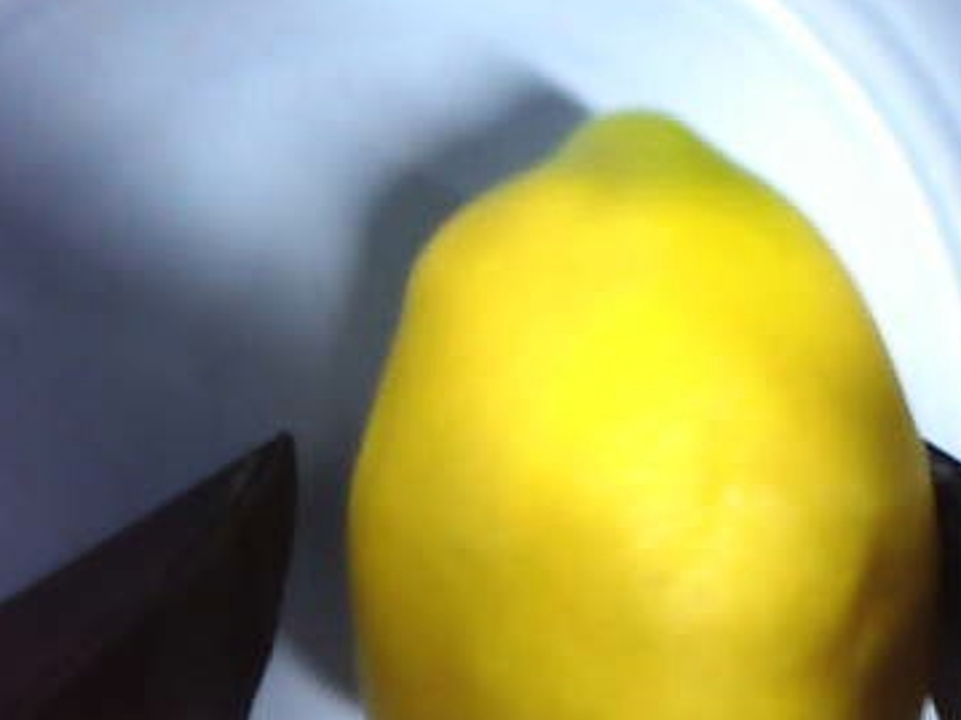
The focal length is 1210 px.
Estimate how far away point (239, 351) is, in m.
0.151
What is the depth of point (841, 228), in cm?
17.5
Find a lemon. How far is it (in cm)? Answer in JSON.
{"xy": [641, 528], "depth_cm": 9.2}
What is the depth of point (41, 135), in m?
0.146
